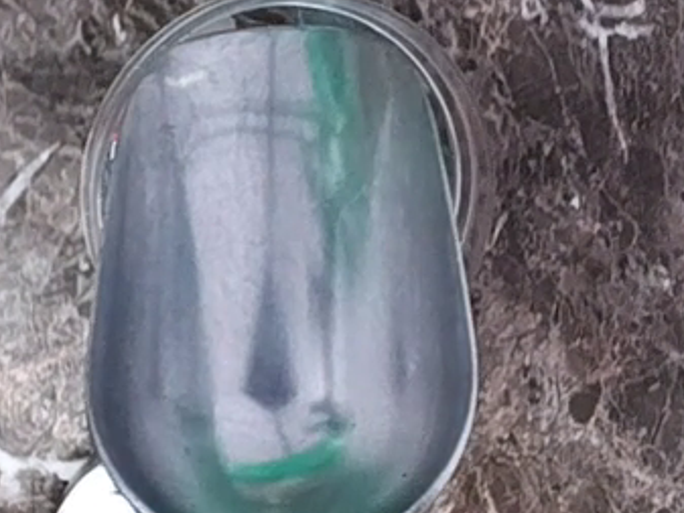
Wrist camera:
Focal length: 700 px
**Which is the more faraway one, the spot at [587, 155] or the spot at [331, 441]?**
the spot at [587, 155]

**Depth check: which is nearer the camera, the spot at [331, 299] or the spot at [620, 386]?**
the spot at [331, 299]

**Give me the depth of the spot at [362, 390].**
9.4 cm

